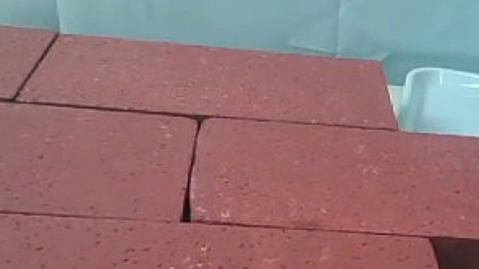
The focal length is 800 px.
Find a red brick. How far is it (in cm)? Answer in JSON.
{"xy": [194, 80], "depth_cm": 53.3}
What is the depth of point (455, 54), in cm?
70.6
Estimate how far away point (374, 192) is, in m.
0.432
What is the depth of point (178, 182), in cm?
42.2
